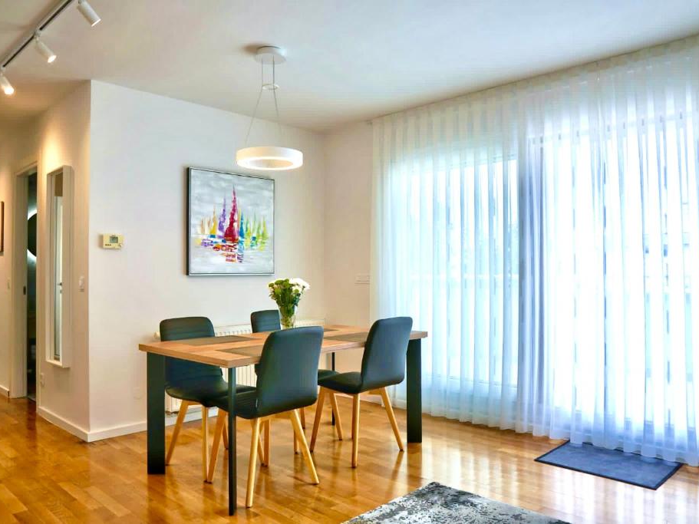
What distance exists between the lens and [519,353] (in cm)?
416

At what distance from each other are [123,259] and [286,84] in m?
1.88

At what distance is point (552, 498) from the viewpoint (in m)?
2.93

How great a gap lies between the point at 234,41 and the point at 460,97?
2022 mm

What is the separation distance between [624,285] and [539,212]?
809 mm

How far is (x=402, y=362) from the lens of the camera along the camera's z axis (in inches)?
149

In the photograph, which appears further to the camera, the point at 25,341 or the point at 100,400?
the point at 25,341

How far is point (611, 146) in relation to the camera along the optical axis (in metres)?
3.74

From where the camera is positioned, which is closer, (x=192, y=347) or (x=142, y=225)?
(x=192, y=347)

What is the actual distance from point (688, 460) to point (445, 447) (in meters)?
1.52

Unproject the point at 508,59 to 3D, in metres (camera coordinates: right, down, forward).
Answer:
(1.11, -1.42, 3.80)

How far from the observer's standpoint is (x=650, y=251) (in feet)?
11.6

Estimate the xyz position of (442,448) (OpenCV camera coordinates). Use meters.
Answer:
(0.66, 1.31, 3.84)

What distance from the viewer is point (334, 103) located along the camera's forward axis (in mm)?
4824

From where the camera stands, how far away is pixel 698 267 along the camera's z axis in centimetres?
334

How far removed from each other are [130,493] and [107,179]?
2.36m

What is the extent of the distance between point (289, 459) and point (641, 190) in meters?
2.93

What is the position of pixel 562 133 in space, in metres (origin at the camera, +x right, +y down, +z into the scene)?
(1.58, -0.95, 4.00)

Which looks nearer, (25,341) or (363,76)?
(363,76)

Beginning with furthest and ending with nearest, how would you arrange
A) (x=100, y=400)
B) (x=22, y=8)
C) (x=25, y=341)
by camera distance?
1. (x=25, y=341)
2. (x=100, y=400)
3. (x=22, y=8)

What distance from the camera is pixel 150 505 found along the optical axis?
2.89m

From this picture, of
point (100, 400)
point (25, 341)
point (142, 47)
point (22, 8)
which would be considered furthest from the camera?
point (25, 341)

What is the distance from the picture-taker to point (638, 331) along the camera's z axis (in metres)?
3.60
